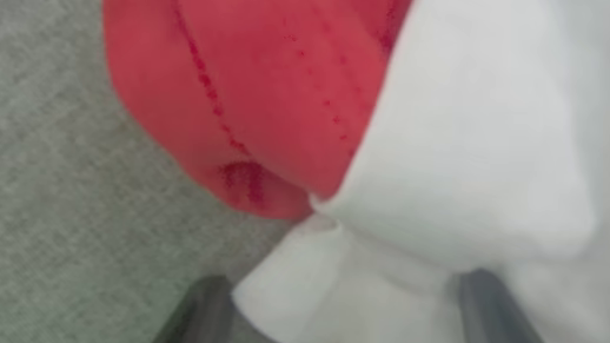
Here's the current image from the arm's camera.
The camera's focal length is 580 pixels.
the surface at x=172, y=294 depth: 9.8 centimetres
sensor-to-surface at x=145, y=254 distance: 9.9 centimetres
the surface at x=115, y=205 range from camera: 10.1 centimetres
the surface at x=535, y=277 z-depth: 9.9 centimetres
the surface at x=187, y=252 camera distance: 10.0 centimetres
the surface at x=104, y=269 distance to camera: 9.8 centimetres
straight-line distance the surface at x=535, y=277 to the surface at x=187, y=252: 6.1 centimetres
